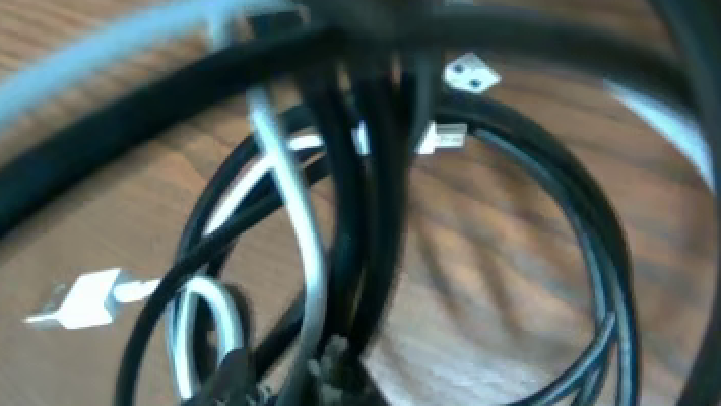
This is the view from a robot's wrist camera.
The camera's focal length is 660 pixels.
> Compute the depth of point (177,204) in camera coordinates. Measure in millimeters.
Around 302mm.
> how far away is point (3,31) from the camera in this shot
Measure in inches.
Around 15.7in.
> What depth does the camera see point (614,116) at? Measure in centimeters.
Around 21.9cm.
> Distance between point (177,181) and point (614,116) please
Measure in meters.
Around 0.187m.
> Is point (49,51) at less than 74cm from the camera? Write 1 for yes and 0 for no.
1
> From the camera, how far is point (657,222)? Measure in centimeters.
Around 20.9cm.
